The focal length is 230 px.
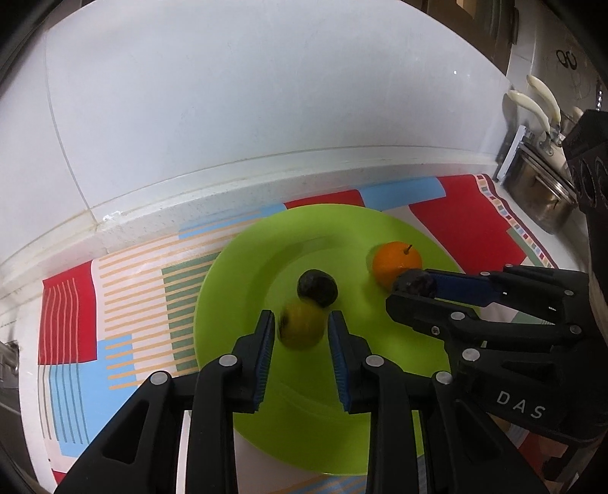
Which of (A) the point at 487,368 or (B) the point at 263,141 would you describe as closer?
(A) the point at 487,368

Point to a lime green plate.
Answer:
(345, 440)

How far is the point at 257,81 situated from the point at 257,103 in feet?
0.067

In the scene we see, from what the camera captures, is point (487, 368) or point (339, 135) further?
point (339, 135)

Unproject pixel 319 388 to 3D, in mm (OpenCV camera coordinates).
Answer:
(11, 82, 131)

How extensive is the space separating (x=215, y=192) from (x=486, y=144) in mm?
505

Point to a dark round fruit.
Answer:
[415,284]

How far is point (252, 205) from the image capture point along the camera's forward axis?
0.706 feet

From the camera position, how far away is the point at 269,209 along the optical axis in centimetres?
22.0

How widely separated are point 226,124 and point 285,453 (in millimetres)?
232

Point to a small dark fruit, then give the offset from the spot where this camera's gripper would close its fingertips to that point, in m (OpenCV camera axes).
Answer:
(316,287), offset (0.010, -0.016, 0.022)

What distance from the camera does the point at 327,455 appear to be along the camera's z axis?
0.308ft

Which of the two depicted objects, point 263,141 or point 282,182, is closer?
point 263,141

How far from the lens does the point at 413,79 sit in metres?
0.181

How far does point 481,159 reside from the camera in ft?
1.115

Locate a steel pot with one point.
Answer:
(540, 193)

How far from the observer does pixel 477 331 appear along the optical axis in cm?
6.8

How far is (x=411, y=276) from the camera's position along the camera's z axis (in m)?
0.130

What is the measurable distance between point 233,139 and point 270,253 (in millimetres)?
104

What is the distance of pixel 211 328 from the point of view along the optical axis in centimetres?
13.7

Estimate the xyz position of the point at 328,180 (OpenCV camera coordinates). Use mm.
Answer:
(28, -81, 233)

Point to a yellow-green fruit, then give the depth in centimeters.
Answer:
(302,329), 11.4 centimeters
